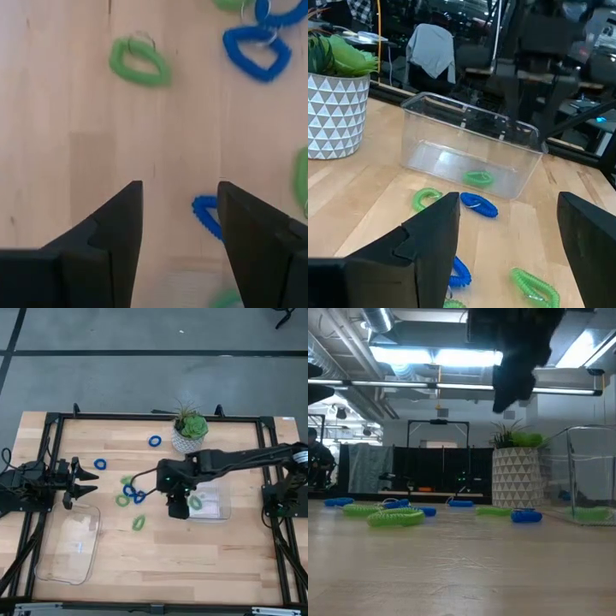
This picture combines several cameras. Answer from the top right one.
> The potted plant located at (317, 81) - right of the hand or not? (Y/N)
N.
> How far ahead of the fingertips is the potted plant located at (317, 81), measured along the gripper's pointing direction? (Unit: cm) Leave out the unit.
26.9
